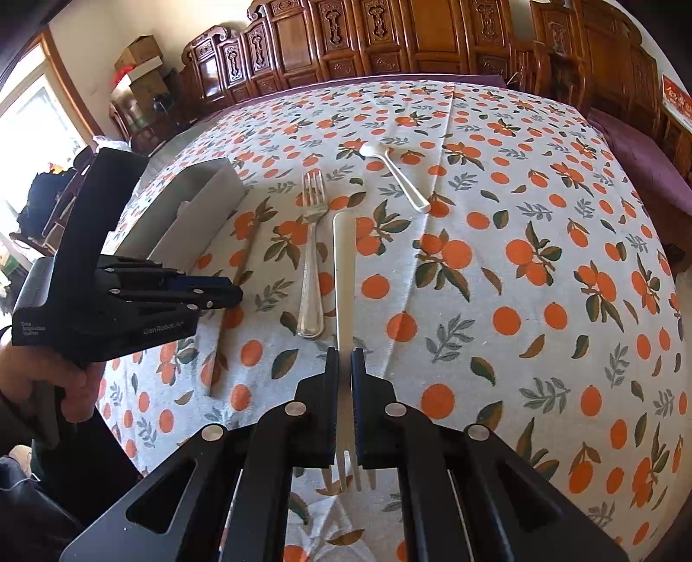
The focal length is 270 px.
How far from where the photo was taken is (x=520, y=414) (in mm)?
121

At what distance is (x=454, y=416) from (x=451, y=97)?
50.4 centimetres

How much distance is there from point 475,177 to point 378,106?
10.79 inches

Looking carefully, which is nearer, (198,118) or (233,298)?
(233,298)

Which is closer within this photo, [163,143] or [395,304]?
[395,304]

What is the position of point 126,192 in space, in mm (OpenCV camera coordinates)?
(-106, -49, 90)

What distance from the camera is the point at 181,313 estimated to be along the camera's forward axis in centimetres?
13.1

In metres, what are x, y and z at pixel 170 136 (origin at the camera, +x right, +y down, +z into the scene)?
(-1.231, -1.097, 1.344)

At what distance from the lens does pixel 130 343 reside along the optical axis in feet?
0.33

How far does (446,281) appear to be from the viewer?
7.13 inches

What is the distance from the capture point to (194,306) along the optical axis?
0.15m

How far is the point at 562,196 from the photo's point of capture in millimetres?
194

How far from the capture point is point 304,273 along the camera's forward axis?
215 millimetres

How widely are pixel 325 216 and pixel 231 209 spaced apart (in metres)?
0.13

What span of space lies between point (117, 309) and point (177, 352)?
0.13 m

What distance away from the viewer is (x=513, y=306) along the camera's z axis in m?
0.16

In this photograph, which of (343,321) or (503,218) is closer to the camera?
(343,321)

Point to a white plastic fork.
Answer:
(344, 277)
